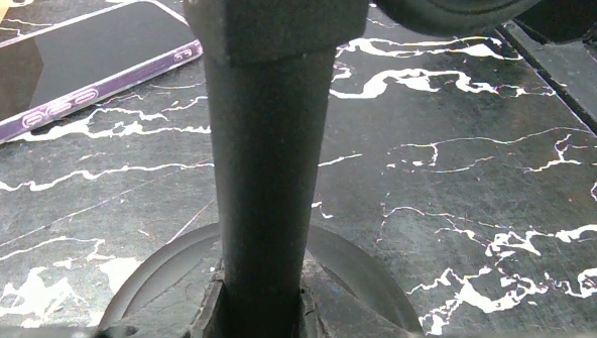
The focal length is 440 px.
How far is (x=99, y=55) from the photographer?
0.829ft

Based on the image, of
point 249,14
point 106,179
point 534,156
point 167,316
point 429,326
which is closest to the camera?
point 249,14

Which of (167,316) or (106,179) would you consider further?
(106,179)

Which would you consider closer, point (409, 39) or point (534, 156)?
point (534, 156)

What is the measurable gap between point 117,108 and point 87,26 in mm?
80

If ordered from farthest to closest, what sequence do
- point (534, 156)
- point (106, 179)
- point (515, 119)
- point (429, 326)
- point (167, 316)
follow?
1. point (515, 119)
2. point (534, 156)
3. point (106, 179)
4. point (429, 326)
5. point (167, 316)

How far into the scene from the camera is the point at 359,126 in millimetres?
237

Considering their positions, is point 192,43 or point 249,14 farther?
point 192,43

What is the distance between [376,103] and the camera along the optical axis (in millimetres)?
253

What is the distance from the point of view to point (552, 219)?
20.1 centimetres

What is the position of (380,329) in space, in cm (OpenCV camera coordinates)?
(1.4, 2.7, 7.4)

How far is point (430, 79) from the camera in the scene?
0.27 m

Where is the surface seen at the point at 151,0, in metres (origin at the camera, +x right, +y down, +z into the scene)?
(-0.105, -0.119, 0.309)

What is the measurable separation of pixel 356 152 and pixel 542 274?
96 millimetres

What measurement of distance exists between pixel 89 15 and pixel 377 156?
21.3cm

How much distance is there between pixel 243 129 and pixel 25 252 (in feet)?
0.50

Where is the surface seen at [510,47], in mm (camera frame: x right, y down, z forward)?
(141, -80, 305)

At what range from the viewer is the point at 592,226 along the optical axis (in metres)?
0.20

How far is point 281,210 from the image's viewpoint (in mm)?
74

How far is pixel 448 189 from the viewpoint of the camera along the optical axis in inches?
8.24

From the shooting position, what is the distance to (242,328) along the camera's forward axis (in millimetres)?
103

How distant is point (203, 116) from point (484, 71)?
17.7cm

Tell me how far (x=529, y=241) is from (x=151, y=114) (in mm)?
194
